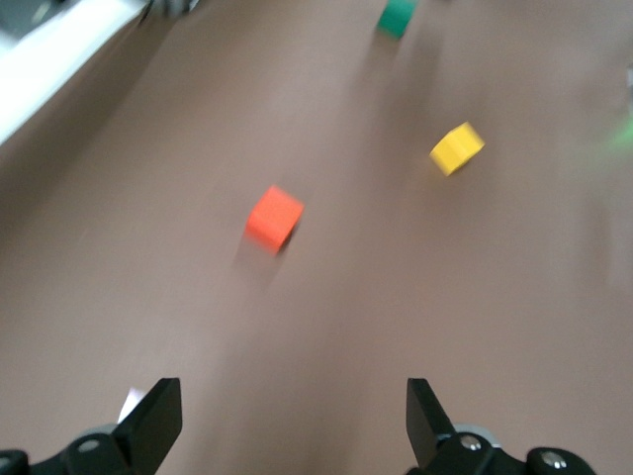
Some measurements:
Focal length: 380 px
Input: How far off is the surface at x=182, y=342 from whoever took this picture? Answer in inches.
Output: 16.4 in.
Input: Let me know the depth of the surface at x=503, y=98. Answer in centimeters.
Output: 75.4 cm.
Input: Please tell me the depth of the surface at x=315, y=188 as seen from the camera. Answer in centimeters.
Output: 54.3 cm.
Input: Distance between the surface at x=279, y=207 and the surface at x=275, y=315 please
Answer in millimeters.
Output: 129 mm.
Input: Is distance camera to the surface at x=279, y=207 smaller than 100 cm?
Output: Yes.
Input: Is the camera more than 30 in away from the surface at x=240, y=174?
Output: No.
